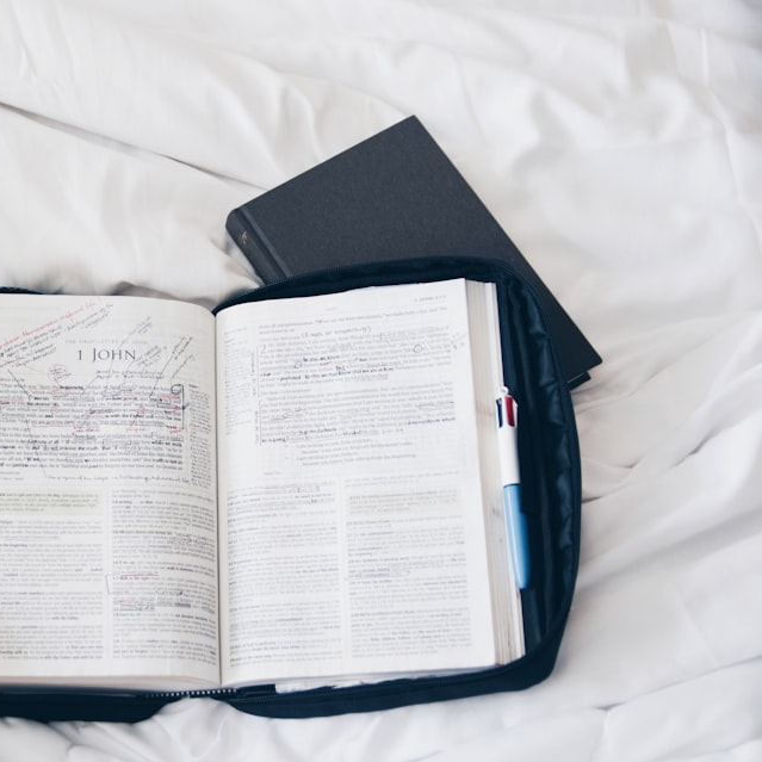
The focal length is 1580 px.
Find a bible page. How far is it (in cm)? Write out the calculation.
Pixel: (349, 488)
Edge pixels: (349, 291), (349, 677)
Apparent size = 677 - 291 = 386 px
Actual size ≈ 26.1 cm
Depth = focal length · actual size / apparent size = 1580 · 26.1 / 386 = 106.8 cm
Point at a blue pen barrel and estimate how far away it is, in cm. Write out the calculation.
Pixel: (518, 534)
Edge pixels: (512, 483), (524, 588)
Apparent size = √((524 - 512)² + (588 - 483)²) = 106 px
Actual size ≈ 6.9 cm
Depth = focal length · actual size / apparent size = 1580 · 6.9 / 106 = 102.8 cm
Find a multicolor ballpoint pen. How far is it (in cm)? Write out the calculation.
Pixel: (512, 487)
Edge pixels: (505, 389), (521, 587)
Apparent size = √((521 - 505)² + (587 - 389)²) = 199 px
Actual size ≈ 13.1 cm
Depth = focal length · actual size / apparent size = 1580 · 13.1 / 199 = 104.0 cm
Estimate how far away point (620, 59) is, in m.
1.212
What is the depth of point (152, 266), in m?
1.154
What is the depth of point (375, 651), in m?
1.032
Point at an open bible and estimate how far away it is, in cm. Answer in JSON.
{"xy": [193, 494], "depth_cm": 106.8}
